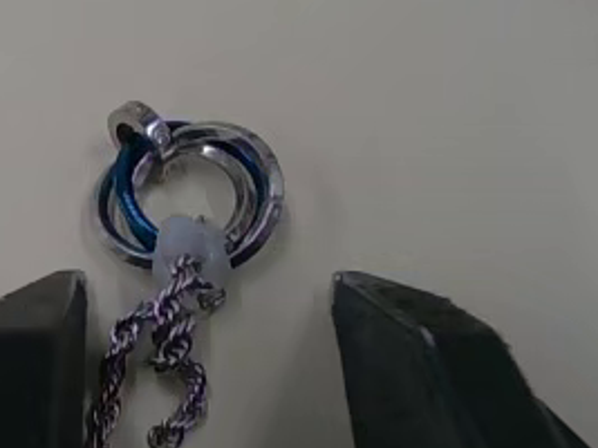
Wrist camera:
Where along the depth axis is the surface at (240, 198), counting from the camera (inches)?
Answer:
Roughly 4.3 inches from the viewpoint.
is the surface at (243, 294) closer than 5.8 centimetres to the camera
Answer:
no
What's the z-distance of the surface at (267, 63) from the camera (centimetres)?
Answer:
Depth: 12.4 centimetres.
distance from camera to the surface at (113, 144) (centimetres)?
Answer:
11.2 centimetres from the camera.
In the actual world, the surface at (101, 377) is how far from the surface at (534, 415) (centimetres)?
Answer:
Just about 4.5 centimetres.
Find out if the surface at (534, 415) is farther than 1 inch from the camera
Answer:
yes
